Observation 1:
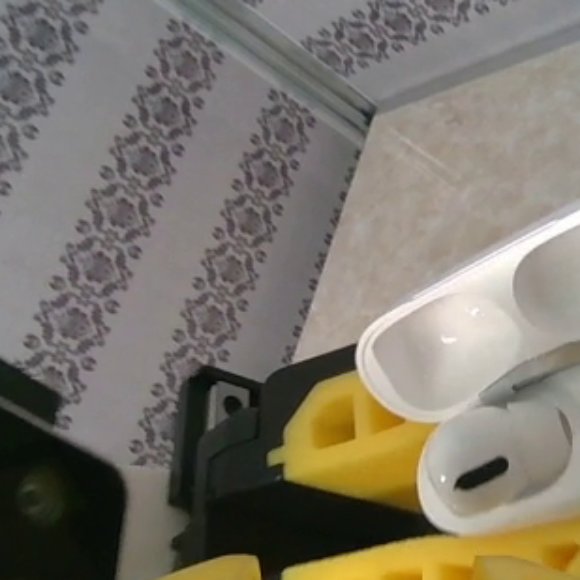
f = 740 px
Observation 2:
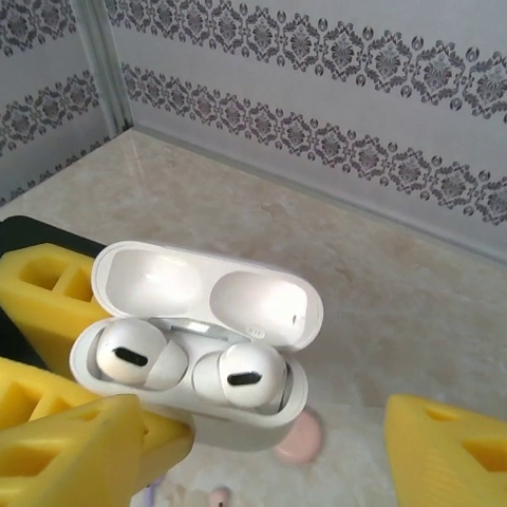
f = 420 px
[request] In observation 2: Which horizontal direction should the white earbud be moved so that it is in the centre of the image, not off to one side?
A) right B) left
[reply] A
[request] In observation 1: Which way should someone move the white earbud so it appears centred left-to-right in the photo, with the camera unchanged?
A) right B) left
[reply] B
